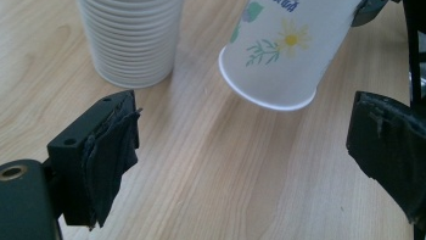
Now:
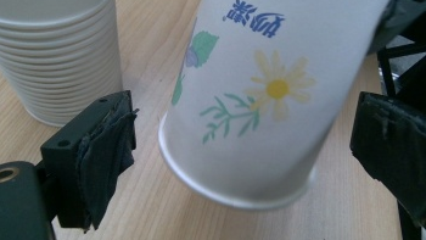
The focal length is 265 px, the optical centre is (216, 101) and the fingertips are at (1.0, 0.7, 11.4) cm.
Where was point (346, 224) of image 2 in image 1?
[362, 198]
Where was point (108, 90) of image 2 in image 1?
[166, 60]
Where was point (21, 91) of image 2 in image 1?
[100, 52]
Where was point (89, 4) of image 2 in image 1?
out of view
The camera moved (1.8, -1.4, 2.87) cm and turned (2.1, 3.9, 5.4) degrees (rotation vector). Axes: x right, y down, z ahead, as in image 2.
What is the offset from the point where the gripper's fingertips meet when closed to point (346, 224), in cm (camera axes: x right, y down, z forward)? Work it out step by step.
In image 1: (362, 198)
Lens distortion: small
With the camera's turn undone = (362, 198) rotated by (-2.1, -3.9, -5.4) degrees = (350, 192)
Parallax in y = 192 − 224 = -32 px
Pixels from centre = 192 − 101 = 91 px
Depth = (focal length × move down − pixels from centre × move ahead) ÷ parallax = (265 × (-1.4) − 91 × 2.87) ÷ (-32) = (-371 − 261.17) ÷ (-32) = -632.17 ÷ (-32) = 19.8 cm
Right of the camera = (x − centre x) × depth ÷ focal length = (346 − 216) × 19.8 ÷ 265 = 9.7 cm
Down from the camera = (y − centre y) × depth ÷ focal length = (224 − 101) × 19.8 ÷ 265 = 9.2 cm
Offset = (right, down, depth) − fingertips = (9.7, 9.2, 19.8) − (1.0, 0.7, 11.4) = (8.7, 8.5, 8.4) cm
Between the fingers? no
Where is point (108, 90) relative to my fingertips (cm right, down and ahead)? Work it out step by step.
In image 1: (166, 60)
Lens distortion: small
With the camera's turn undone = (166, 60) rotated by (-2.1, -3.9, -5.4) degrees = (144, 75)
Parallax in x = 144 − 108 = 36 px
Pixels from centre = 144 − 216 = -72 px
Depth = (focal length × move right − pixels from centre × move ahead) ÷ parallax = (265 × 1.8 − (-72) × 2.87) ÷ 36 = (477 − (-206.64)) ÷ 36 = 683.64 ÷ 36 = 19.0 cm
Right of the camera = (x − centre x) × depth ÷ focal length = (108 − 216) × 19.0 ÷ 265 = -7.7 cm
Down from the camera = (y − centre y) × depth ÷ focal length = (90 − 101) × 19.0 ÷ 265 = -0.8 cm
Offset = (right, down, depth) − fingertips = (-7.7, -0.8, 19.0) − (1.0, 0.7, 11.4) = (-8.7, -1.5, 7.6) cm
Between the fingers? no
